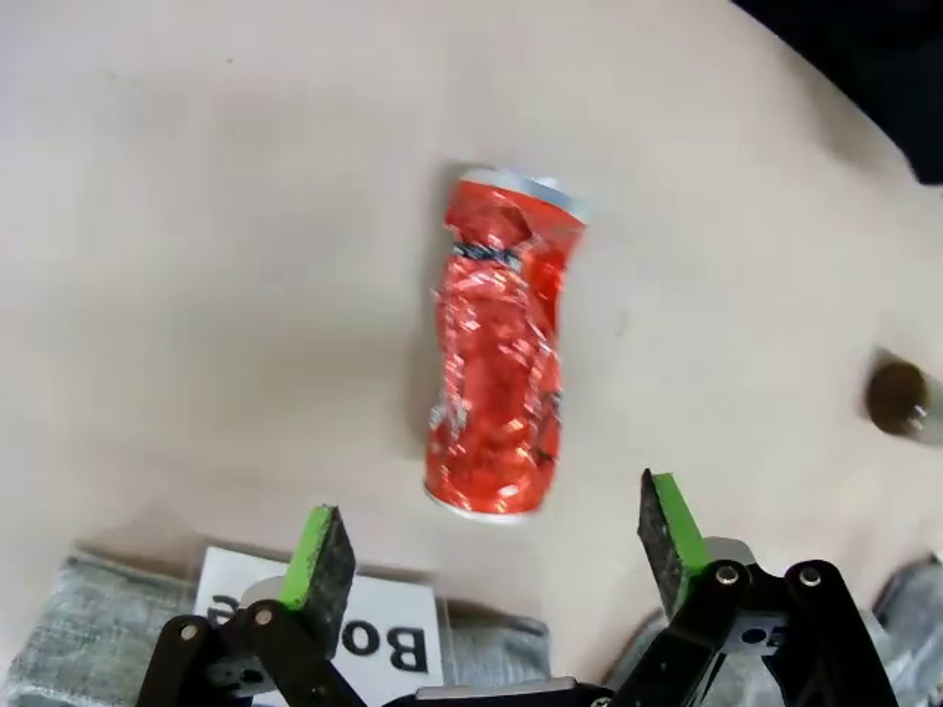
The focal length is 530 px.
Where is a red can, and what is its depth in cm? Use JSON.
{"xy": [516, 227], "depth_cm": 17.3}
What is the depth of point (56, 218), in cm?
16.3
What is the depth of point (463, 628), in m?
0.255
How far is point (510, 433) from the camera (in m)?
0.195
